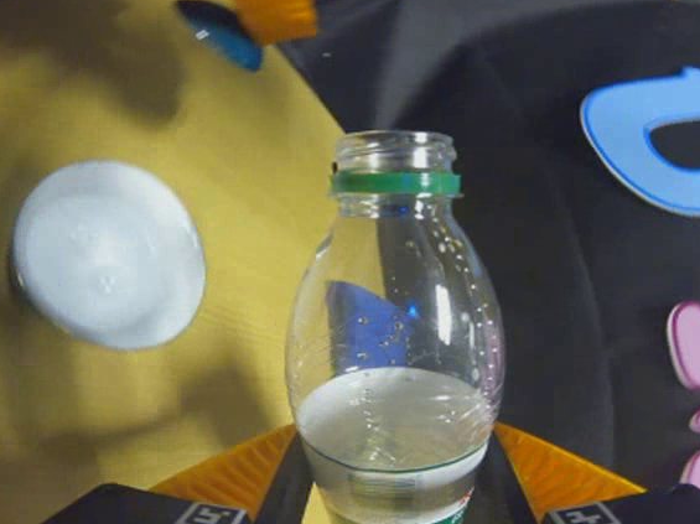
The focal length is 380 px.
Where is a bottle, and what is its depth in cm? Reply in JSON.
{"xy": [398, 340], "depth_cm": 9.4}
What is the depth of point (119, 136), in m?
0.154
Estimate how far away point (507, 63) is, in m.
0.482
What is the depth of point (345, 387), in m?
0.098
